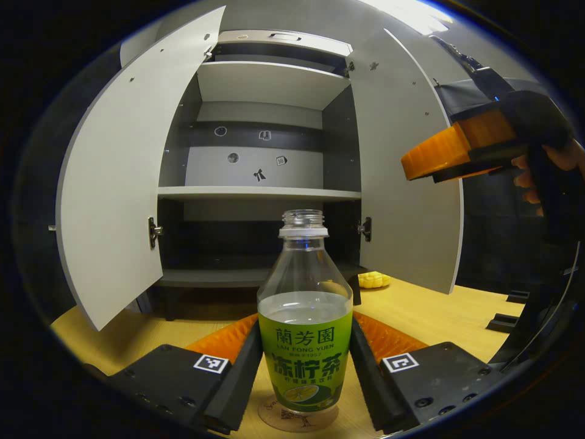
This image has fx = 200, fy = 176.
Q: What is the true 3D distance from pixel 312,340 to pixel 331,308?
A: 2.4 cm
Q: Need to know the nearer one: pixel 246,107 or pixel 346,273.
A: pixel 346,273
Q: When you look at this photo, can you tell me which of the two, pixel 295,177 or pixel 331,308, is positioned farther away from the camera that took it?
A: pixel 295,177
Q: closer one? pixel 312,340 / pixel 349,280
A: pixel 312,340
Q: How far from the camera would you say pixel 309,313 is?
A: 9.3 cm
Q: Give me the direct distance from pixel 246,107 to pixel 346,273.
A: 73.1 cm
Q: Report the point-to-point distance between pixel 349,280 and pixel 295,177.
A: 43.7 cm
